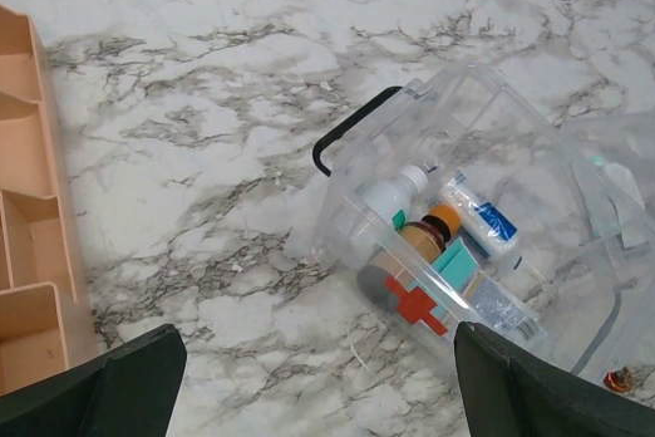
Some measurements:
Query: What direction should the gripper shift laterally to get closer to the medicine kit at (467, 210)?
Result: Right
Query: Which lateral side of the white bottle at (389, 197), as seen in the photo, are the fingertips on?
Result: Left
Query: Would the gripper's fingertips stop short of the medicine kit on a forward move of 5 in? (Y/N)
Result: Y
